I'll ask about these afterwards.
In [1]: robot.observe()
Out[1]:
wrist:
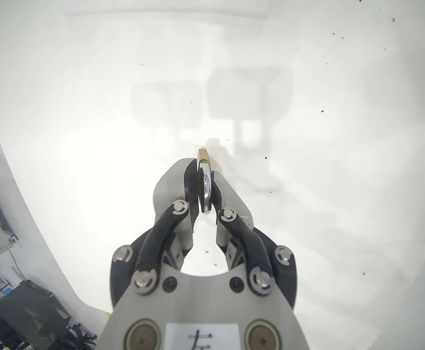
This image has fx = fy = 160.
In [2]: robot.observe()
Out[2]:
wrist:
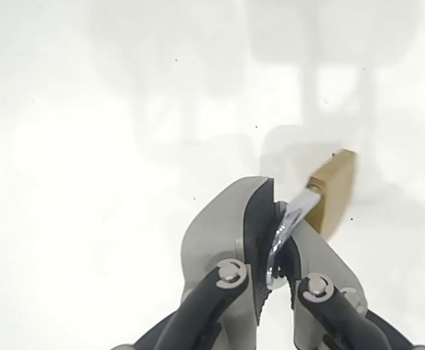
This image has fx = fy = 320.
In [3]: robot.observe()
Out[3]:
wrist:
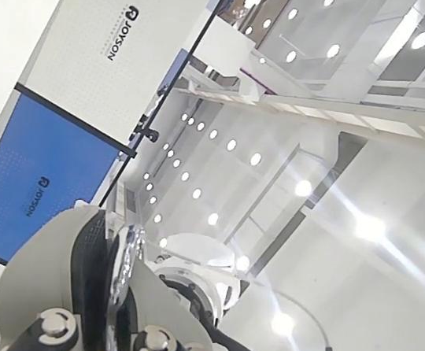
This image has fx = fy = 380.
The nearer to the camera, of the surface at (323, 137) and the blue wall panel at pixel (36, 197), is the blue wall panel at pixel (36, 197).
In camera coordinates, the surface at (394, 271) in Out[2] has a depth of 6.3 inches.
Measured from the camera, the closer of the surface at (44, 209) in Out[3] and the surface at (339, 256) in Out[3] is the surface at (44, 209) in Out[3].
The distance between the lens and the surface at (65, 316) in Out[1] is 110.9 inches.
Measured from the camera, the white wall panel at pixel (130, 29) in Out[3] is 119.1 inches away.
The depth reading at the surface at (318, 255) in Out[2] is 3.7 inches.
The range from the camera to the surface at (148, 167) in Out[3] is 466.1 inches.
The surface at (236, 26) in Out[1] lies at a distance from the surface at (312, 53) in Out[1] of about 2.5 inches.
